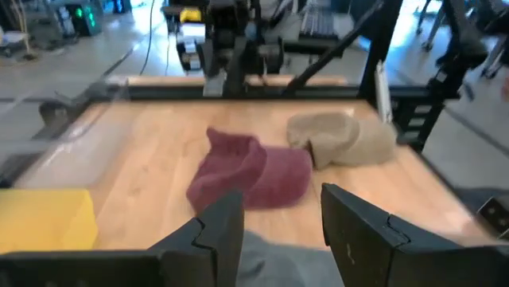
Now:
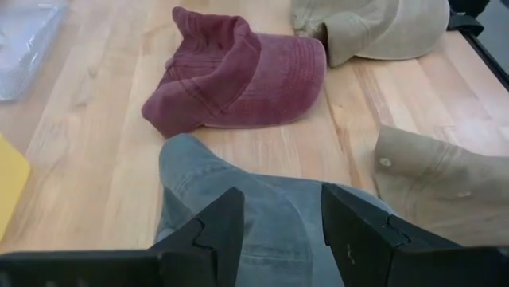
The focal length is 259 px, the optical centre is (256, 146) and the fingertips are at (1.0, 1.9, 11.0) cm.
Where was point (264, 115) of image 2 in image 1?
[270, 200]
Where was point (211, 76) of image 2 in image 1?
[233, 172]
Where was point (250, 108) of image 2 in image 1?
[260, 195]
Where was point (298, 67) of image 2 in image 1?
[293, 168]
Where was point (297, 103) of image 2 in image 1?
[292, 192]
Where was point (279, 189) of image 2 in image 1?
[281, 249]
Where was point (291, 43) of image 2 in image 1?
[287, 152]
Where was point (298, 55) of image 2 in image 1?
[292, 161]
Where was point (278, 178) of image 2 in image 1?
[280, 244]
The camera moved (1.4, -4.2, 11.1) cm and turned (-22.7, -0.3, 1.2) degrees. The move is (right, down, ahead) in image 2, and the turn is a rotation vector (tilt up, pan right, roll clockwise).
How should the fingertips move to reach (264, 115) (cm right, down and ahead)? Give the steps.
Same point in image 1: (270, 200)
Lens distortion: small
With the camera's turn undone = (270, 200) rotated by (22.7, 0.3, -1.2) degrees = (271, 96)
Disparity in y = 96 - 115 = -19 px
Pixels from centre = 96 - 146 = -50 px
Depth = (focal length × move down - pixels from centre × move ahead) / disparity = (259 × (-4.2) - (-50) × 11.1) / (-19) = (-1087.8 - (-555)) / (-19) = -532.8 / (-19) = 28.0 cm
Right of the camera = (x - centre x) × depth / focal length = (264 - 256) × 28.0 / 259 = 0.9 cm
Down from the camera = (y - centre y) × depth / focal length = (115 - 146) × 28.0 / 259 = -3.4 cm
Offset = (right, down, depth) - fingertips = (0.9, -3.4, 28.0) - (1.0, 1.9, 11.0) = (-0.1, -5.3, 17.0) cm
Between the fingers? no
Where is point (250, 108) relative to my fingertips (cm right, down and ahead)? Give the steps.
Same point in image 1: (260, 195)
Lens distortion: small
With the camera's turn undone = (260, 195) rotated by (22.7, 0.3, -1.2) degrees = (261, 91)
Disparity in y = 91 - 108 = -17 px
Pixels from centre = 91 - 146 = -55 px
Depth = (focal length × move down - pixels from centre × move ahead) / disparity = (259 × (-4.2) - (-55) × 11.1) / (-17) = (-1087.8 - (-610.5)) / (-17) = -477.3 / (-17) = 28.1 cm
Right of the camera = (x - centre x) × depth / focal length = (250 - 256) × 28.1 / 259 = -0.7 cm
Down from the camera = (y - centre y) × depth / focal length = (108 - 146) × 28.1 / 259 = -4.1 cm
Offset = (right, down, depth) - fingertips = (-0.7, -4.1, 28.1) - (1.0, 1.9, 11.0) = (-1.7, -6.0, 17.1) cm
Between the fingers? no
